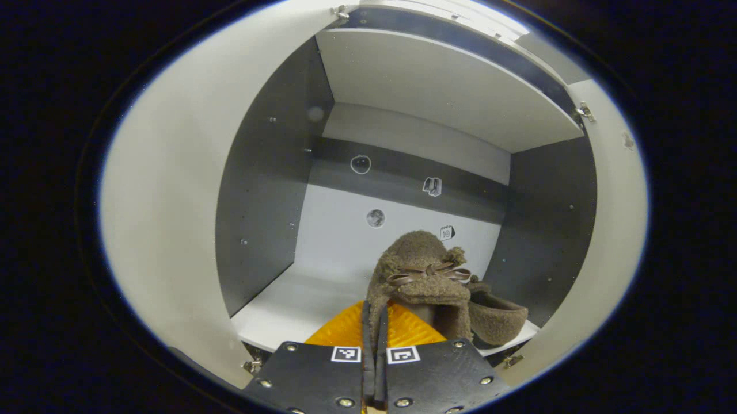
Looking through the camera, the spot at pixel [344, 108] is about 8 inches away.
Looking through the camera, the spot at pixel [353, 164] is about 8 inches away.
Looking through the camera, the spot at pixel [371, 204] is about 9 inches away.
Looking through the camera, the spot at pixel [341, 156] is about 8 inches away.
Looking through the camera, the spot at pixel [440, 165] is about 9 inches away.
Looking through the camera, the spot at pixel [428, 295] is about 4 inches away.
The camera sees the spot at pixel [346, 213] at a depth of 9 inches.
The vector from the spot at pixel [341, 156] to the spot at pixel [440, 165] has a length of 5 inches.
